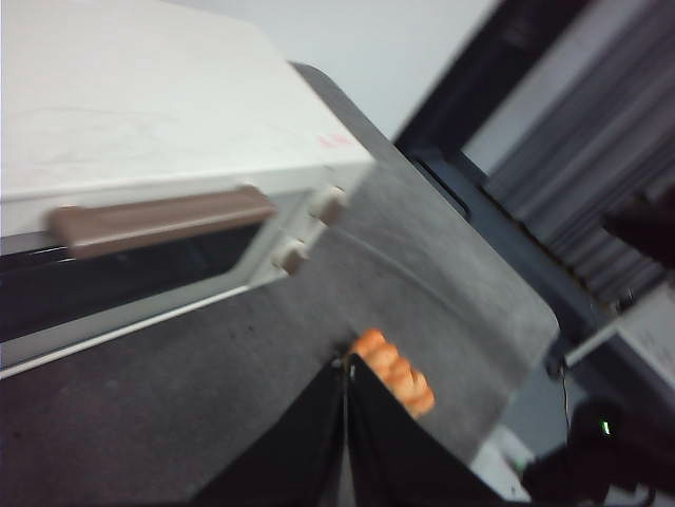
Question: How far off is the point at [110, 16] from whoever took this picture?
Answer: 35.1cm

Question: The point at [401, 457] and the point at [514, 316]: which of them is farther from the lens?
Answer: The point at [514, 316]

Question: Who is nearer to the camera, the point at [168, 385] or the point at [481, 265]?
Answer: The point at [168, 385]

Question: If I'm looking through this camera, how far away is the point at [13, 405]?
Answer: 33.5cm

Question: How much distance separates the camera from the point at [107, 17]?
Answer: 34.8cm

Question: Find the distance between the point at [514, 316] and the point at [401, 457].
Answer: 81.4cm

